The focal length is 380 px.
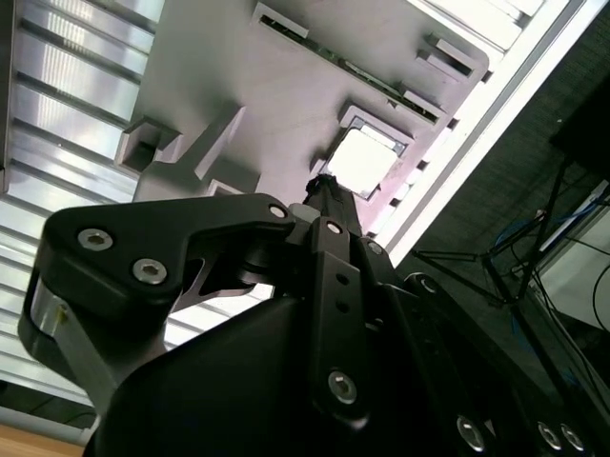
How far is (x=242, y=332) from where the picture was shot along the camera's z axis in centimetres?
7.6

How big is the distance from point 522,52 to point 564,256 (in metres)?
1.18

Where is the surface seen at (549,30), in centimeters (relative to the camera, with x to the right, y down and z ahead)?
(17.1, -13.5, 25.9)

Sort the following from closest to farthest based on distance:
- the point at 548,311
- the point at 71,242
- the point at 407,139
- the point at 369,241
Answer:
the point at 71,242
the point at 369,241
the point at 407,139
the point at 548,311

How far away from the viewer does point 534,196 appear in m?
1.25

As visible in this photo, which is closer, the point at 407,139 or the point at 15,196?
the point at 407,139

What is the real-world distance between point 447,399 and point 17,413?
108.5 cm

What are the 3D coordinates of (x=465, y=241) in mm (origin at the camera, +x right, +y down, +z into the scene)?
(580, 57, 1350)

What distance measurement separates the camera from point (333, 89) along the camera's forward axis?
27.8 centimetres

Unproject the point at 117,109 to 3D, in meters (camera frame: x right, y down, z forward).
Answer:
(-0.148, -0.093, 0.298)

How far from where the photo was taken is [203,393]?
0.199 feet

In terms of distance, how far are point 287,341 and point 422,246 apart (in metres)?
1.36

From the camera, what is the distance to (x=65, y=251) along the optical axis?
0.231 ft

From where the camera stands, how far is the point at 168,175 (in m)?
0.17

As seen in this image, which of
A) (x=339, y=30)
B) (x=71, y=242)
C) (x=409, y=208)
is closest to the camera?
(x=71, y=242)

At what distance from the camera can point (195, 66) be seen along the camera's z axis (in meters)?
0.27

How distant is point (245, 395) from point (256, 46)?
0.835ft

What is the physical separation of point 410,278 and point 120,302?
3.42 inches

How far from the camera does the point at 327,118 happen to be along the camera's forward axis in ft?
0.95

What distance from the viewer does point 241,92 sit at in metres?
0.28

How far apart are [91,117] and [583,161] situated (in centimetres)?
132.5

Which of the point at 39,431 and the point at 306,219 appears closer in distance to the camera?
the point at 306,219

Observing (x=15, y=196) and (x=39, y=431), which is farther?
(x=39, y=431)
